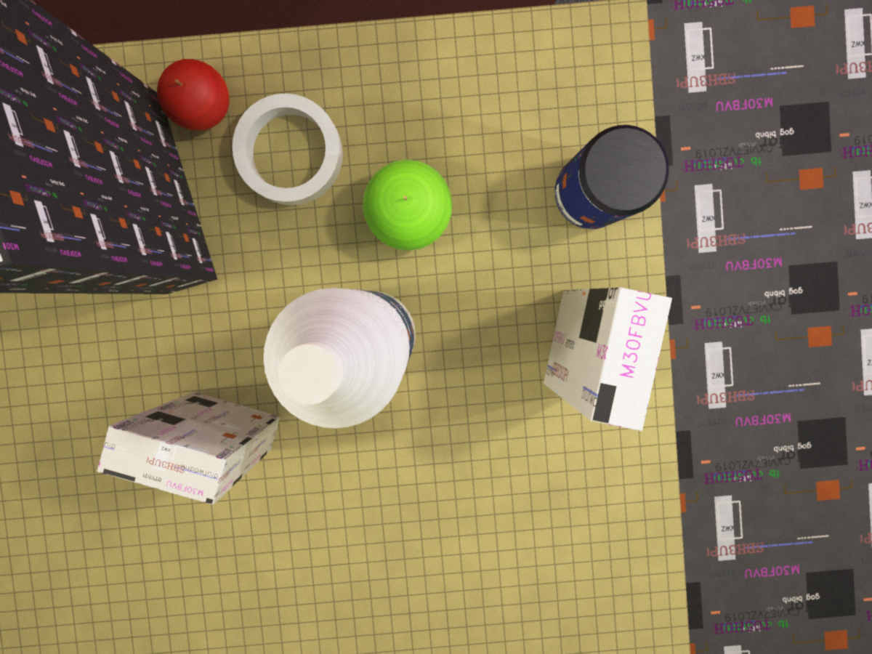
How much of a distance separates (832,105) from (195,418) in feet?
4.732

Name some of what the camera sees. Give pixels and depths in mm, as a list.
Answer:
- box [189, 446]: 459 mm

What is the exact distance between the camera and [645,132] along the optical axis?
49.7 cm

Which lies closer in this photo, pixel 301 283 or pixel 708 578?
pixel 301 283

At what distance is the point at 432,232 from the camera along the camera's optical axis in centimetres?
54.9

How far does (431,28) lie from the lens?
0.598 metres

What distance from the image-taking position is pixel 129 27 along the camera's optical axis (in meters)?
0.978

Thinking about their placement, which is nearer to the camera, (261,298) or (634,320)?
(634,320)

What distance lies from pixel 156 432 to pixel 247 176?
253mm

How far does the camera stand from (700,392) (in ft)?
4.437

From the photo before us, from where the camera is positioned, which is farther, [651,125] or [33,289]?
[651,125]

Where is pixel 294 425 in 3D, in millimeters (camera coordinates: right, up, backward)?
(-143, -100, -618)

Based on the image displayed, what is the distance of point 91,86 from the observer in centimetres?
45.7

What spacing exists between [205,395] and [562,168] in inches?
16.60

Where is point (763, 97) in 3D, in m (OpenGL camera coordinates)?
(0.708, 0.496, -1.320)

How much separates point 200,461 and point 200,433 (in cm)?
4.6

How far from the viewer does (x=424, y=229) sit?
21.37 inches

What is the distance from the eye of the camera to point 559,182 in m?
0.579
